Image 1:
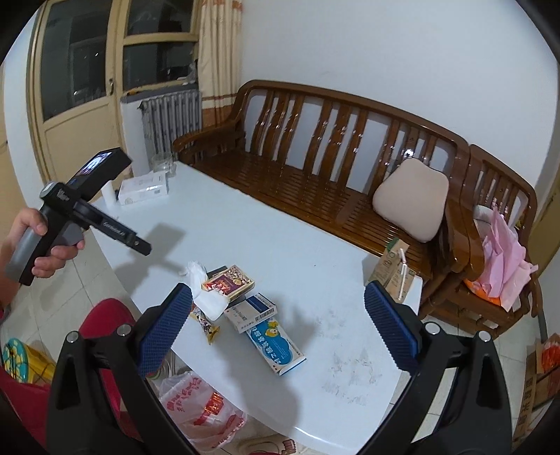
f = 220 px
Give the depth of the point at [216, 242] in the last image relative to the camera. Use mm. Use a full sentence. The distance between the lens and the point at [216, 242] in the last image is 535 millimetres.
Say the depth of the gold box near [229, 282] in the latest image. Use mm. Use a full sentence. Relative to the camera, the gold box near [229, 282] in the latest image sits at a depth of 392 millimetres.
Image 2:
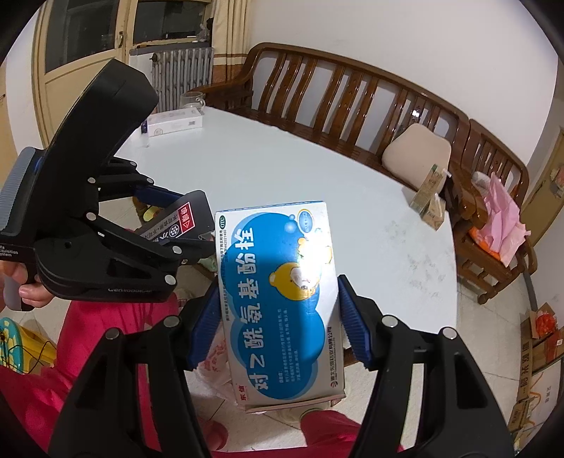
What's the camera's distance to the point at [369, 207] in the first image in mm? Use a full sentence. In camera coordinates, the point at [369, 207] in the first image has a depth of 1170 millimetres.
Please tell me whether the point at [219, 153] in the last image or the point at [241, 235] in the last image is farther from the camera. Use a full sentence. Checking the point at [219, 153] in the last image against the point at [241, 235] in the last image, the farther from the camera turns out to be the point at [219, 153] in the last image.
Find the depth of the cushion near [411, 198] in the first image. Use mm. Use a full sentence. From where the picture was taken, the cushion near [411, 198] in the first image is about 963 millimetres away.
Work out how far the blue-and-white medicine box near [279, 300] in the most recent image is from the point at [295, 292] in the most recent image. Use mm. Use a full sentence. The 3D distance between the blue-and-white medicine box near [279, 300] in the most recent image and the point at [295, 292] in the most recent image comes to 9 millimetres.
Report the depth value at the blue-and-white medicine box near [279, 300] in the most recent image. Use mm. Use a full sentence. Seen from the camera, the blue-and-white medicine box near [279, 300] in the most recent image lies at a depth of 100 millimetres.
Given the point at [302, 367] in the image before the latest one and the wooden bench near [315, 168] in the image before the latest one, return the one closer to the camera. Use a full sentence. Between the wooden bench near [315, 168] in the image before the latest one and the point at [302, 367] in the image before the latest one, the nearer to the camera turns out to be the point at [302, 367] in the image before the latest one.
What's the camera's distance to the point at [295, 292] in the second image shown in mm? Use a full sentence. Seen from the camera, the point at [295, 292] in the second image shown lies at a depth of 101 millimetres.
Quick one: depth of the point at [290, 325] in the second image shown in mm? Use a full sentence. Looking through the camera, the point at [290, 325] in the second image shown is about 97 millimetres away.
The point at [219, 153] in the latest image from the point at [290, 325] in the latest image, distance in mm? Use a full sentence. Measured in 3D, the distance from the point at [219, 153] in the latest image to the point at [290, 325] in the latest image is 519 millimetres.
